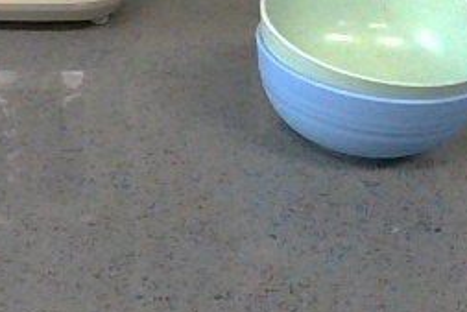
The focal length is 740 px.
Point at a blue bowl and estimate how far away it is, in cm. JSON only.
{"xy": [347, 122], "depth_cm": 39.6}
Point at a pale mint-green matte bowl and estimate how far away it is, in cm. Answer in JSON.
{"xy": [371, 30], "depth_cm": 48.9}
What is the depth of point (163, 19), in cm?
58.9
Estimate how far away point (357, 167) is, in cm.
42.0
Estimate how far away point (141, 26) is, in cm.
57.3
